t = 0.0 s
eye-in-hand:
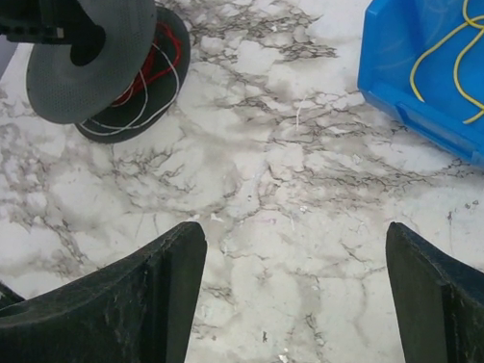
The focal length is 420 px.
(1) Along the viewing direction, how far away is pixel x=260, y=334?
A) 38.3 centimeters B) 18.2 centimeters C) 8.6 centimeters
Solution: A
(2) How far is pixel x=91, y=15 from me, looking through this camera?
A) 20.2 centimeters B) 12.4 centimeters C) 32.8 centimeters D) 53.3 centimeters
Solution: D
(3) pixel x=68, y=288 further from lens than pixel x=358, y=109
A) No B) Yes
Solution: A
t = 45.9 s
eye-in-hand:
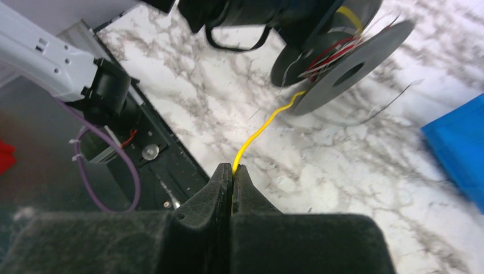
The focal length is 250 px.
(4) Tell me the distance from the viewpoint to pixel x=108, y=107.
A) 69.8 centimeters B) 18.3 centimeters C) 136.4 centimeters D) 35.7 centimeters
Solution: D
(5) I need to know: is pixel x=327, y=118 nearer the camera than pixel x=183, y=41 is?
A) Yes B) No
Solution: A
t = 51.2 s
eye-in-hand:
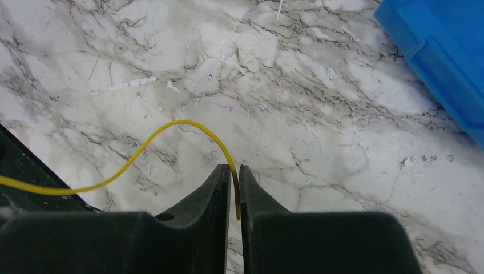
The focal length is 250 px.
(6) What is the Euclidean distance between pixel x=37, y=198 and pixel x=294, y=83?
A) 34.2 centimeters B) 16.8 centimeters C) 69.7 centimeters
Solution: A
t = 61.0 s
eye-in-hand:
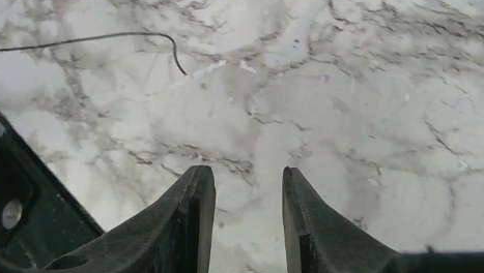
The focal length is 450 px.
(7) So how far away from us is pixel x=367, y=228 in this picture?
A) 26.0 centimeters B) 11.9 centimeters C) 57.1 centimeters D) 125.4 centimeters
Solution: A
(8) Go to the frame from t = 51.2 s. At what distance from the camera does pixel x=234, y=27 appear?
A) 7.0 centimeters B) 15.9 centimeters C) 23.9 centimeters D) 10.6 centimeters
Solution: C
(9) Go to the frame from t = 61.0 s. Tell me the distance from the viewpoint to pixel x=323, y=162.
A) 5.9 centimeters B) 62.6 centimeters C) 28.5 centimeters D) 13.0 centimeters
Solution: C
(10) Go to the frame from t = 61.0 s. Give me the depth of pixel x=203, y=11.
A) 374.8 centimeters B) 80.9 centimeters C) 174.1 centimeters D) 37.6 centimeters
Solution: D
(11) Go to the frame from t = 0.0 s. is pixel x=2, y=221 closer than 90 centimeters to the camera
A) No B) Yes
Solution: B
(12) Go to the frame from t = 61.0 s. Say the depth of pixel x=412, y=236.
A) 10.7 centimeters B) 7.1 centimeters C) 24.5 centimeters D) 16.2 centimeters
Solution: C
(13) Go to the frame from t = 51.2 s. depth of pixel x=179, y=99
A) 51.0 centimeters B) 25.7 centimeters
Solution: B
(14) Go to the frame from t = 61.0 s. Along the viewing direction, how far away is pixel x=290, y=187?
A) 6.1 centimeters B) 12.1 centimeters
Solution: B
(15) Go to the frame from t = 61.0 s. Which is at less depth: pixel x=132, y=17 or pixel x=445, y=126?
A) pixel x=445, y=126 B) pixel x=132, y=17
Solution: A
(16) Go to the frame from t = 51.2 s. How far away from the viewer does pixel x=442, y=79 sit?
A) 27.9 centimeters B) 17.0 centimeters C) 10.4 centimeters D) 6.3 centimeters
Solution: B
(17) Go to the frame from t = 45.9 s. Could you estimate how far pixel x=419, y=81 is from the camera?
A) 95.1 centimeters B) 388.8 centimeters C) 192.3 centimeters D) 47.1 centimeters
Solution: D
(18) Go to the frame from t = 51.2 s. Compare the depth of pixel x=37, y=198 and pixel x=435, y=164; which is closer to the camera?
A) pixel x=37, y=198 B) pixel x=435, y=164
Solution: B
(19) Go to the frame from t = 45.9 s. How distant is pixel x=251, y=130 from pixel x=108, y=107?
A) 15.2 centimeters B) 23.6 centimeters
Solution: B
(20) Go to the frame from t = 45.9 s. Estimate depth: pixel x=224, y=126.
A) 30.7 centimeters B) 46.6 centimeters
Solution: B
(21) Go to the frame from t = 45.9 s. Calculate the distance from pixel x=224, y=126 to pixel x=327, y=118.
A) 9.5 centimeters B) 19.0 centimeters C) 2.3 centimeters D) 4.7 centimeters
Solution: B
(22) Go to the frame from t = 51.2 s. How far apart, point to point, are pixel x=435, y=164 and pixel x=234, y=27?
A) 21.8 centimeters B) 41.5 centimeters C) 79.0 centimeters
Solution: A
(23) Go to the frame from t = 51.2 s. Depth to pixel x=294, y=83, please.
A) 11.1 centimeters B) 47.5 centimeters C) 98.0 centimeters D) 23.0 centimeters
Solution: D
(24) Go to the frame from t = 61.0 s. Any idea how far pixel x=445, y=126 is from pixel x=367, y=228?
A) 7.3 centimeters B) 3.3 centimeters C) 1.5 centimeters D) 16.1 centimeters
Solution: A
